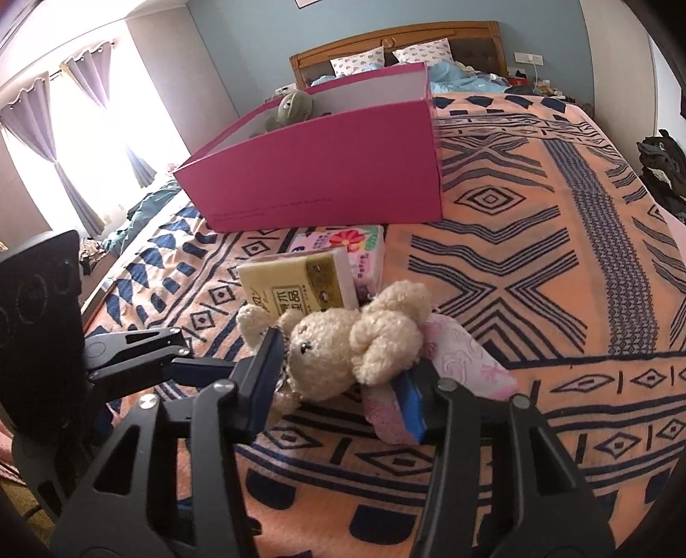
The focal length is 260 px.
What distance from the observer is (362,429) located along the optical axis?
0.124 meters

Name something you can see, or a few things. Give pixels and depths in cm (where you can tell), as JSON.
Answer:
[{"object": "green plush", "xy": [294, 107], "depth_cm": 32.8}, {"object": "cream teddy bear", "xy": [343, 343], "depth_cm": 10.8}, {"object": "floral tissue pack", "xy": [344, 241]}, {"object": "patterned blanket", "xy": [514, 279], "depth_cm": 15.1}, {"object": "gold tissue pack", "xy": [299, 283], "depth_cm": 15.2}, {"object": "pink packet", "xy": [463, 360], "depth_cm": 10.6}]

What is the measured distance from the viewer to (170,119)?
1847 mm

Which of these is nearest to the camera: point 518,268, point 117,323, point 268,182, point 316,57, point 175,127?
point 518,268

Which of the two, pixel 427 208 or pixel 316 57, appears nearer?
pixel 427 208

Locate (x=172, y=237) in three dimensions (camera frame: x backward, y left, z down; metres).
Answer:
(-0.388, 0.273, -0.054)

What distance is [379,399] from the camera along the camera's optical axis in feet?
0.356

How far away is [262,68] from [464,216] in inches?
110.19

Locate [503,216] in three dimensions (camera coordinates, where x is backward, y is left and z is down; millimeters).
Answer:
(-189, -147, -46)

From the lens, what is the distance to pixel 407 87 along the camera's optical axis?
308 mm

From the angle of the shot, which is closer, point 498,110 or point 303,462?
point 303,462

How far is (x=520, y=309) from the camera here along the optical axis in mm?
136

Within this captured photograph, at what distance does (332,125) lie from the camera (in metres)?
0.172

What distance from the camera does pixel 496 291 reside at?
15.2 centimetres

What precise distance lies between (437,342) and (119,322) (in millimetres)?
397

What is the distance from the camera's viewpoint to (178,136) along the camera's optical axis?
1.985 meters

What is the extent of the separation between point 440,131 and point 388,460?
0.393 metres

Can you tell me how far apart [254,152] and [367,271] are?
0.474ft
